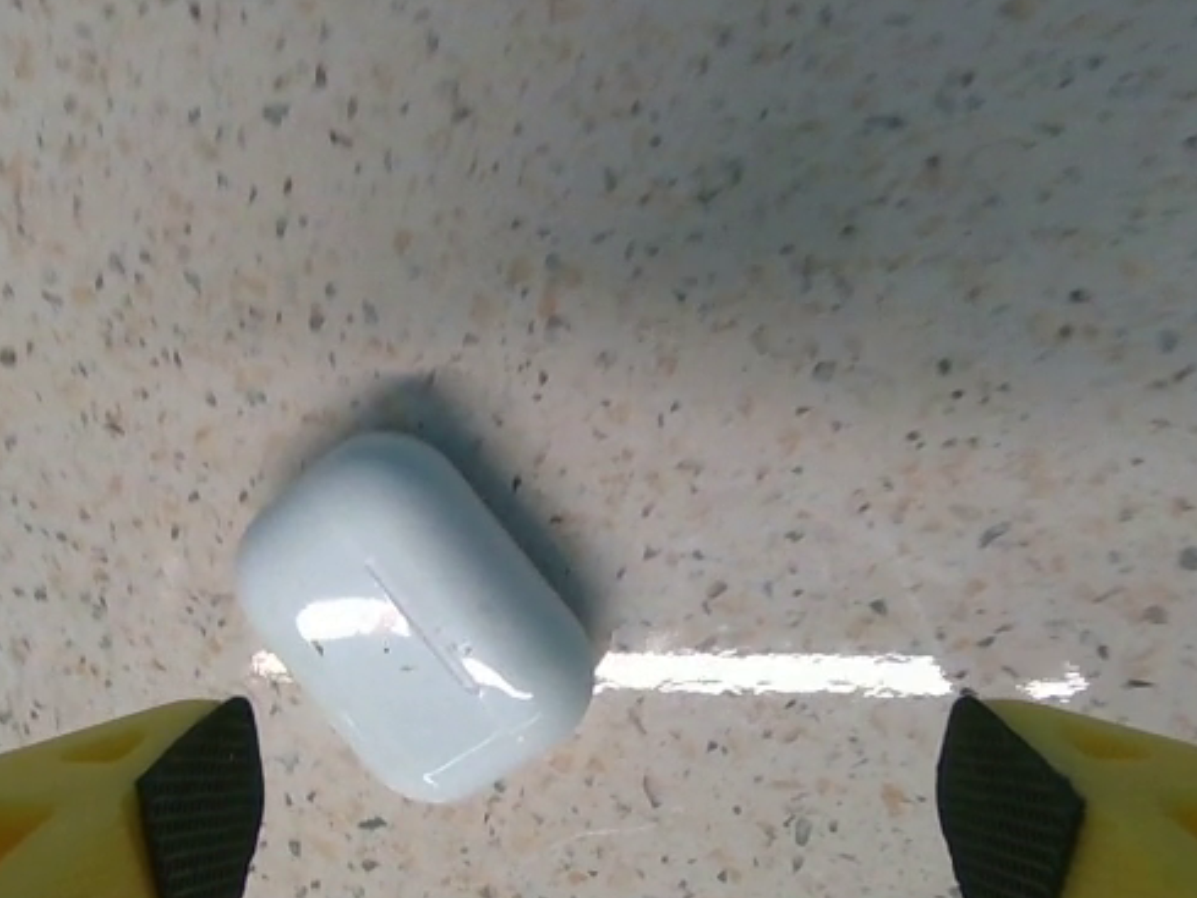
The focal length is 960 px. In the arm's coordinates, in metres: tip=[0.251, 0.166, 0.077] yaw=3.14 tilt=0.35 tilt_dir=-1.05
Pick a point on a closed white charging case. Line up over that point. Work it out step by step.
Closed white charging case: at (417, 615)
Where the gripper would land: (669, 537)
Error right in the image ~ -0.037 m
Error up in the image ~ -0.007 m
Image right, in the arm's axes = (cos(yaw), sin(yaw)) = (cos(3.14), sin(3.14)) = (-1.000, 0.002)
Image up, in the arm's axes = (-sin(yaw), cos(yaw)) = (-0.002, -1.000)
Move = error right * image right + error up * image up = -0.037 * (-1.000, 0.002) + (-0.007) * (-0.002, -1.000) = (0.037, 0.007) m
New position = tip + move = (0.251, 0.166) + (0.037, 0.007) = (0.288, 0.173) m
Length of the move = sqrt(0.037**2 + 0.007**2) = 0.038 m
Lined up before moving (within 0.02 m)? 0.038 >= 0.02, so no
